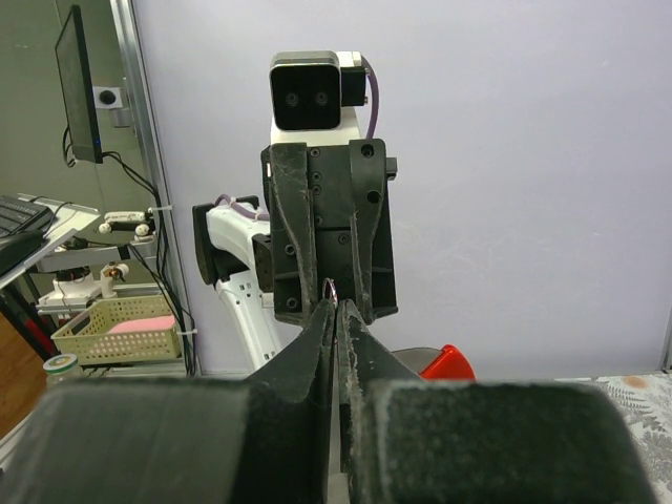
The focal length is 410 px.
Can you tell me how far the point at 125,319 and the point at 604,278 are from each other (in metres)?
1.187

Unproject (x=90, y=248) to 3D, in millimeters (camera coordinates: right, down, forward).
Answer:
(-467, -16, 764)

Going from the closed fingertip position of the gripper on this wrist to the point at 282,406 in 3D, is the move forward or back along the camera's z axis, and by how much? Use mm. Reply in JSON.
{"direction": "back", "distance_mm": 108}

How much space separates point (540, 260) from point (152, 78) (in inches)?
31.52

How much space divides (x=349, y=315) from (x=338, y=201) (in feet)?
0.383

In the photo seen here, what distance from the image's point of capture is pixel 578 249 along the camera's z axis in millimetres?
801

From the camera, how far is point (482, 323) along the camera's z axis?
854mm

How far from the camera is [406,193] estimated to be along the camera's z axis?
77.7 centimetres

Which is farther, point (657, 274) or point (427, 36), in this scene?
point (657, 274)

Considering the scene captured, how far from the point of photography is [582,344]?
33.99 inches

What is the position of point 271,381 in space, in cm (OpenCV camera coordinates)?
(-1.3, 2.3, 7.7)

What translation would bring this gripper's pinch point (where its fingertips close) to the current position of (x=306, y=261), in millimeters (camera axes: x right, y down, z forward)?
(-15, -16, 42)

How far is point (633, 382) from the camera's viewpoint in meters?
0.785

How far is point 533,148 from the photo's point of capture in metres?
0.745

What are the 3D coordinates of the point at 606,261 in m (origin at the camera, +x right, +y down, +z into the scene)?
(0.529, 0.010, 0.807)

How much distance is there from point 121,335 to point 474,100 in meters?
0.897

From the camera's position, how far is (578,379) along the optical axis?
82.7cm

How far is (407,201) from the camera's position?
2.562 feet

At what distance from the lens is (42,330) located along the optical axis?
1.475m

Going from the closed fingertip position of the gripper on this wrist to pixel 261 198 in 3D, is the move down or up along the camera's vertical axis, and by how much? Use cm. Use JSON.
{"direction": "up", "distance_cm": 12.7}

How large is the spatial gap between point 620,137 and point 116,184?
2.306 m

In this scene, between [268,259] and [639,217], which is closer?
[268,259]

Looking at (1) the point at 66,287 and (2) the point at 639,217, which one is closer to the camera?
(2) the point at 639,217

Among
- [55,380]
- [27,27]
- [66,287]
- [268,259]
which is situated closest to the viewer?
[268,259]

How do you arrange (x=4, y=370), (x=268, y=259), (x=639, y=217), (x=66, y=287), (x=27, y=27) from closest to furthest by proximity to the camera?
1. (x=268, y=259)
2. (x=639, y=217)
3. (x=66, y=287)
4. (x=4, y=370)
5. (x=27, y=27)

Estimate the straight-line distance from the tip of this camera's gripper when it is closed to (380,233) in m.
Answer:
0.095

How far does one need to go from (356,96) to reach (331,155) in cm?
4.7
